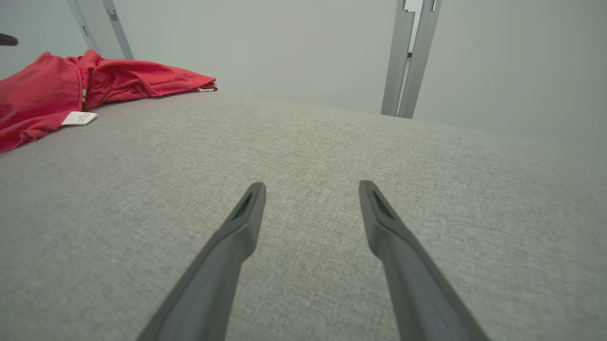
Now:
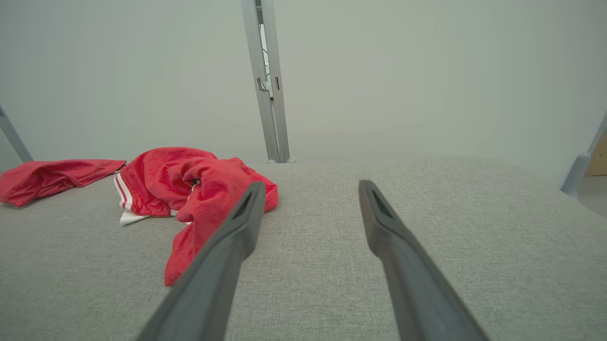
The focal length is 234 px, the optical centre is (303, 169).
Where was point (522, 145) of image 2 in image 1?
out of view
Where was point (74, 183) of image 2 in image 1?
[148, 91]
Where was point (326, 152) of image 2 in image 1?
[474, 122]
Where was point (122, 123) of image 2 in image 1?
[220, 39]
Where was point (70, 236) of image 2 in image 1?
[109, 161]
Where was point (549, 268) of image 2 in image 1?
out of view
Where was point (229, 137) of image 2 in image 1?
[338, 74]
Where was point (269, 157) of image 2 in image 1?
[383, 109]
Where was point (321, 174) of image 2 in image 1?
[543, 159]
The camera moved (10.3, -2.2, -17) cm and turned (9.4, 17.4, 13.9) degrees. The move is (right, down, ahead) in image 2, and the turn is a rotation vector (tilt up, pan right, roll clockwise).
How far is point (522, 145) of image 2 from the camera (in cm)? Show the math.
Match in image 1: out of view, so can't triangulate
Estimated depth: about 69.8 cm
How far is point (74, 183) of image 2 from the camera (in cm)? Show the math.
Match in image 1: (148, 91)
Lens distortion: too large to triangulate
Estimated depth: about 45.0 cm
